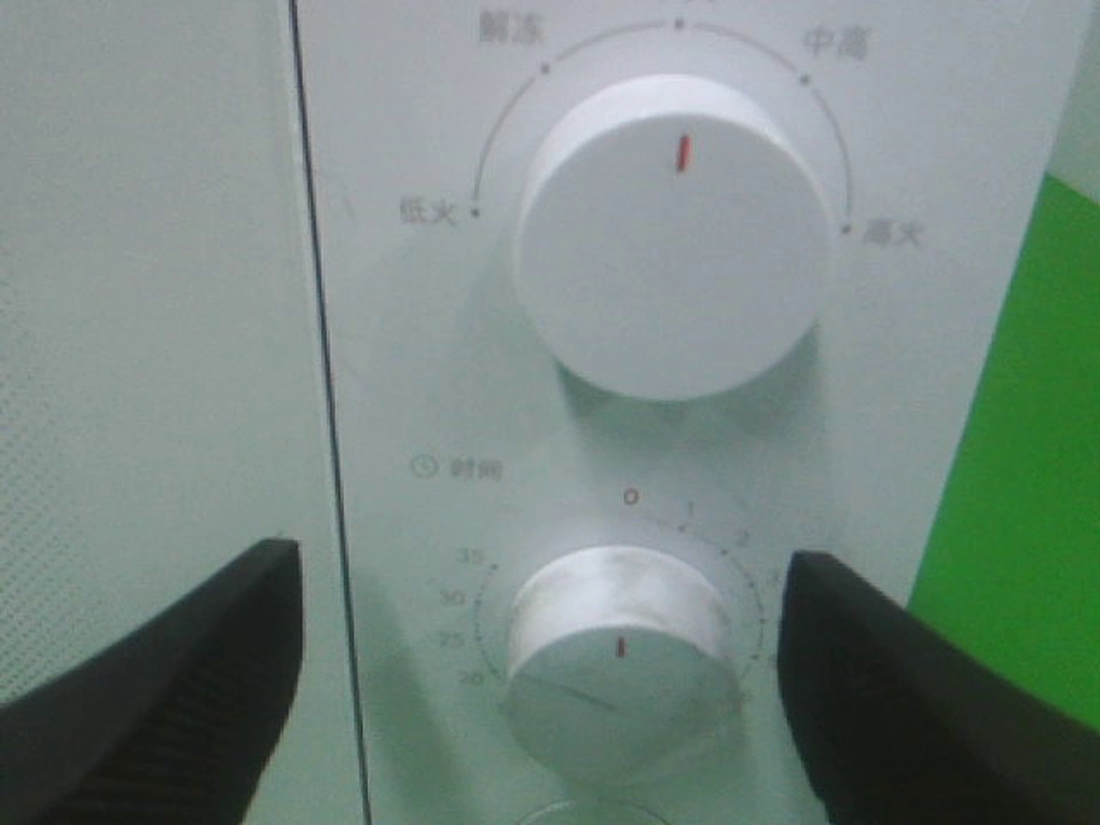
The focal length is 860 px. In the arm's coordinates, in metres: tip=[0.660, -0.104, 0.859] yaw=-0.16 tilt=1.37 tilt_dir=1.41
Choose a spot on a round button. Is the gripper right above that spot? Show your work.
Round button: at (678, 227)
Going straight down, the gripper lands at: (547, 673)
Offset right in the image ≈ 0.012 m
Offset up in the image ≈ 0.007 m
Image right, in the arm's axes = (cos(yaw), sin(yaw)) = (cos(-0.16), sin(-0.16)) = (0.987, -0.159)
Image up, in the arm's axes = (-sin(yaw), cos(yaw)) = (0.159, 0.987)
Move = offset right × image right + offset up × image up = 0.012 × (0.987, -0.159) + 0.007 × (0.159, 0.987) = (0.013, 0.005) m
New position = tip + move = (0.660, -0.104) + (0.013, 0.005) = (0.673, -0.099) m
Length of the move = √(0.013² + 0.005²) = 0.014 m
Lined up (within 0.02 m)? 0.014 < 0.02, so yes
